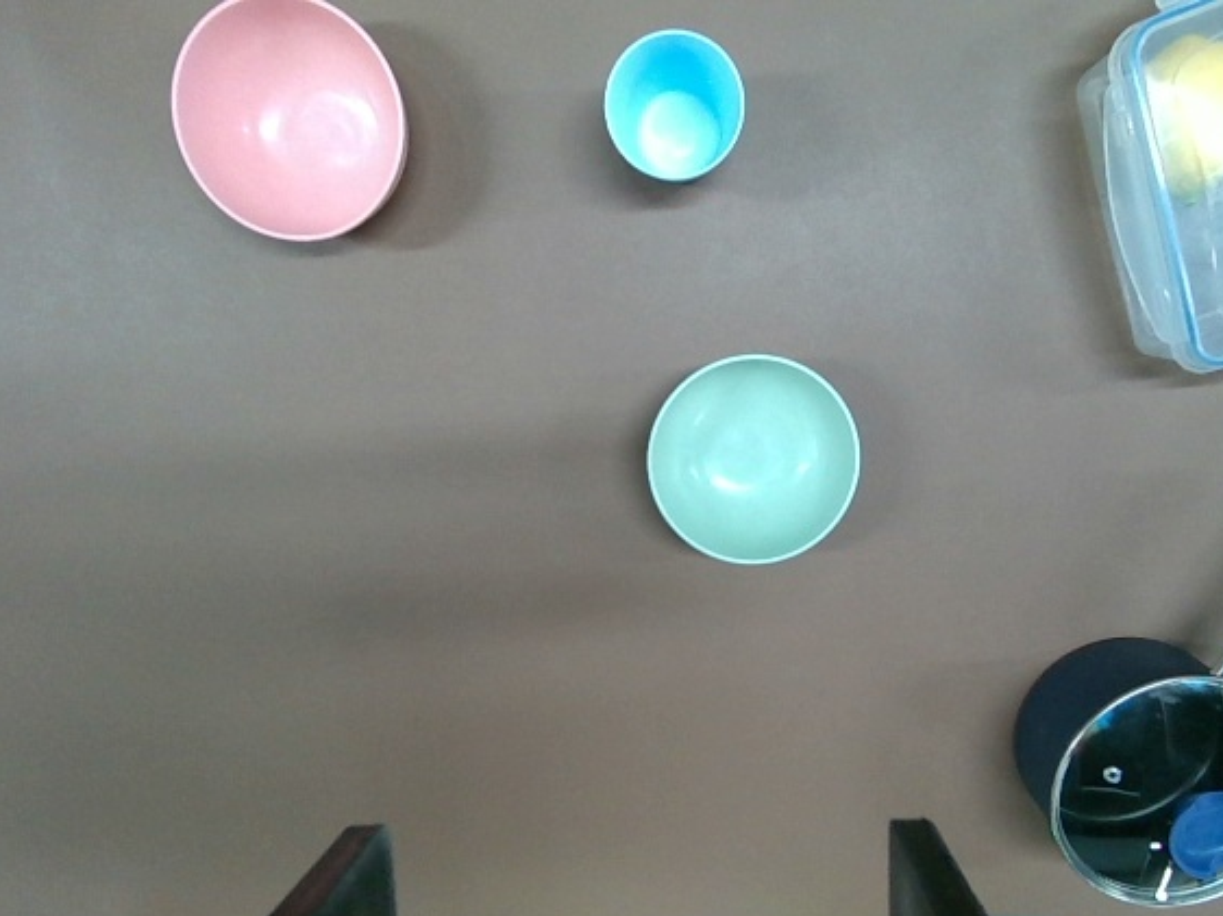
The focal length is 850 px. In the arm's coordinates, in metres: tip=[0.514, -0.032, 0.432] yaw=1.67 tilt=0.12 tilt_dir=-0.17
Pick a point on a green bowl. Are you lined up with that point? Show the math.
Green bowl: pixel (754, 440)
Spot straight below the gripper: (697, 469)
Offset right in the picture ≈ 0.039 m
Offset up in the picture ≈ 0.018 m
Picture right, in the arm's axes = (cos(yaw), sin(yaw)) = (cos(1.67), sin(1.67)) = (-0.099, 0.995)
Picture up, in the arm's axes = (-sin(yaw), cos(yaw)) = (-0.995, -0.099)
Move = offset right × picture right + offset up × picture up = 0.039 × (-0.099, 0.995) + 0.018 × (-0.995, -0.099) = (-0.022, 0.037) m
New position = tip + move = (0.514, -0.032) + (-0.022, 0.037) = (0.492, 0.005) m
Length of the move = √((-0.022)² + 0.037²) = 0.043 m
Lined up (within 0.02 m)? 0.043 ≥ 0.02, so no
